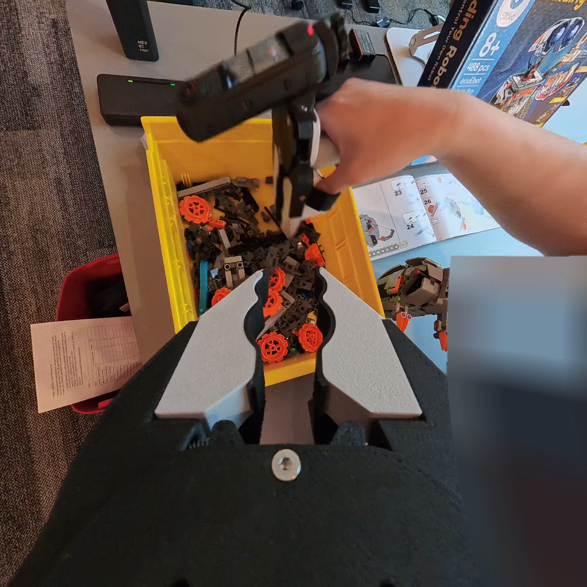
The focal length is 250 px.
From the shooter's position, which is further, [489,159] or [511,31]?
[511,31]

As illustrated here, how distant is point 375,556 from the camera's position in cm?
3.9

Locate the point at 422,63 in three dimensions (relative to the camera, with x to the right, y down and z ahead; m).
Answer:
(0.265, -0.473, 0.507)

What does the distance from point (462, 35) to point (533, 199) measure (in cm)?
25.6

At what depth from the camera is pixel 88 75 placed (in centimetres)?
33.0

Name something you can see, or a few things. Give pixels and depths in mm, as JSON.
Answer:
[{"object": "yellow bin", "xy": [159, 139], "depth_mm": 264}, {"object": "built grey model", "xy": [413, 292], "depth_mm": 301}, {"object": "printed sheet", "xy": [86, 359], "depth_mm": 674}, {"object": "product box", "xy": [508, 47], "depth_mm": 319}, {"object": "red bin", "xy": [86, 286], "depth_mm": 753}, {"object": "open instruction booklet", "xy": [413, 206], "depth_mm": 419}]

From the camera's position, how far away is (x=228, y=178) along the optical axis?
1.094ft

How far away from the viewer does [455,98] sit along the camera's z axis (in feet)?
0.599

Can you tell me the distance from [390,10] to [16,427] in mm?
2775

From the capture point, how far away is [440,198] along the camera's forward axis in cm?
45.6

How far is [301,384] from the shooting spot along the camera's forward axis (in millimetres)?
347

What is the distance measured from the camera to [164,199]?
0.257 metres

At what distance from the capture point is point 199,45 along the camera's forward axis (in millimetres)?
382

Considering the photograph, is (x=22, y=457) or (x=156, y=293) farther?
(x=22, y=457)

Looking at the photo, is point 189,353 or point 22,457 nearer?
point 189,353

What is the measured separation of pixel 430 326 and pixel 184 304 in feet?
1.257

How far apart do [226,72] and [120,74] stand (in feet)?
0.969

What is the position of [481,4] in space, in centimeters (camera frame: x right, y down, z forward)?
(21.3, -32.6, 27.8)
